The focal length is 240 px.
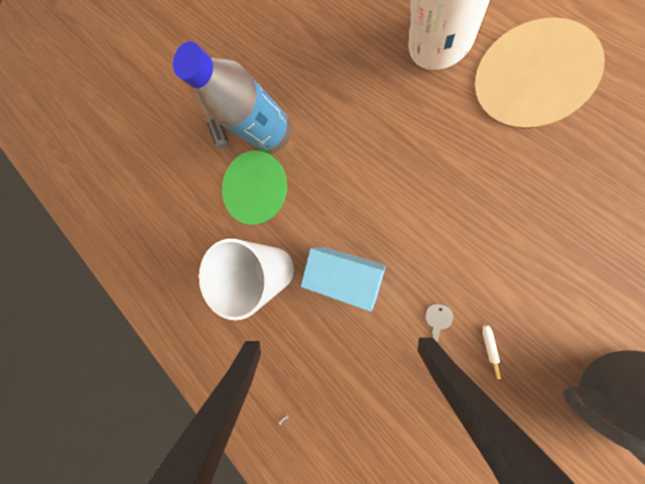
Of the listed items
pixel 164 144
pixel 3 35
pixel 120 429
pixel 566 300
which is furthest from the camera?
pixel 120 429

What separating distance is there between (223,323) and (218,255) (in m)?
0.144

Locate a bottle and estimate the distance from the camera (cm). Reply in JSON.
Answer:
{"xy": [233, 98], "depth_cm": 22.6}

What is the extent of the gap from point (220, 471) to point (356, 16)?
71.89 inches

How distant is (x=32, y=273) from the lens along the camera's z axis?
5.625 ft

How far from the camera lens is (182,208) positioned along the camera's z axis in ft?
1.256

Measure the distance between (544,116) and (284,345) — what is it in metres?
0.390

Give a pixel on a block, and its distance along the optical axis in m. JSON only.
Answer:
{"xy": [343, 276], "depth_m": 0.251}

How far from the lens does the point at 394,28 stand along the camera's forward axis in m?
0.282

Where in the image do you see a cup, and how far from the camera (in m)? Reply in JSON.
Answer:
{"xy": [243, 276], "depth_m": 0.316}

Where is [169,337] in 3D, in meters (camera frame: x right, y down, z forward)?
(-0.249, 0.156, 0.396)

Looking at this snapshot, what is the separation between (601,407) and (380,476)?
0.239 metres

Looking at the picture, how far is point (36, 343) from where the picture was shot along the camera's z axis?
5.624ft

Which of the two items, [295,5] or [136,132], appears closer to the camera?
[295,5]

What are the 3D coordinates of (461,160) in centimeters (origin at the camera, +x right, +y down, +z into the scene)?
(15.1, -8.8, 26.4)

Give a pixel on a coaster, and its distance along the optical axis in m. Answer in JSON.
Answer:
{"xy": [254, 188], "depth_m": 0.338}

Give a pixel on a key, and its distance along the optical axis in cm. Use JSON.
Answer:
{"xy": [438, 318], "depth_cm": 27.0}

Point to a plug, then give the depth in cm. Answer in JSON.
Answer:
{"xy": [491, 349], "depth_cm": 25.1}

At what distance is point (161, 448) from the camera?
1.367 metres

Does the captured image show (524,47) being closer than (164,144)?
Yes

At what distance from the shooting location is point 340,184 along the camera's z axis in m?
0.305

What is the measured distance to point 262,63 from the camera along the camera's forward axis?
336mm

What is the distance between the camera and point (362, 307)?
0.246 meters
